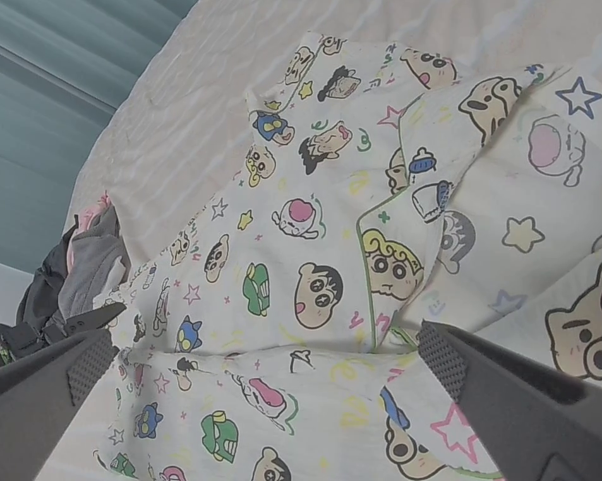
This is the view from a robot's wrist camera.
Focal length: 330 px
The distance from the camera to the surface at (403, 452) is 17.6 cm.
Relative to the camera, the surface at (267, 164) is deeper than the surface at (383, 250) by 12.4 cm.
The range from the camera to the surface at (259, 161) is 34.5 cm.
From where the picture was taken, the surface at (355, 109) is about 26.3 cm away.
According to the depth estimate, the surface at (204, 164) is 45.1 cm from the camera.
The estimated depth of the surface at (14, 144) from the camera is 128.8 cm.
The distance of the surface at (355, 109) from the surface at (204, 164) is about 26.5 cm.
